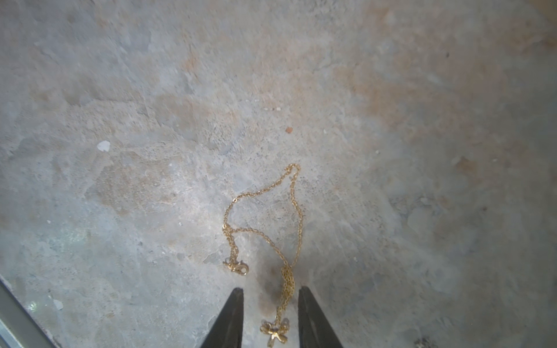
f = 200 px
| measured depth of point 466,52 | 0.094 m |
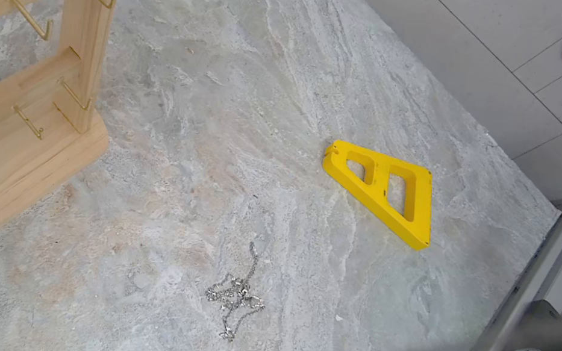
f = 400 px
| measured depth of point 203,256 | 0.352 m |
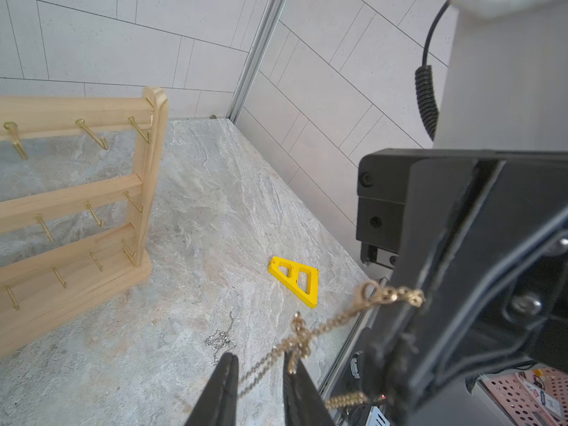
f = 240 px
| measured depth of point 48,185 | 0.374 m |
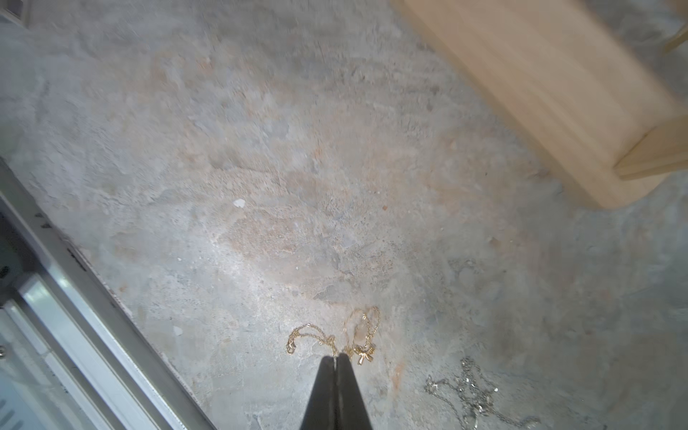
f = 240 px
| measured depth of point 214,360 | 0.198 m |
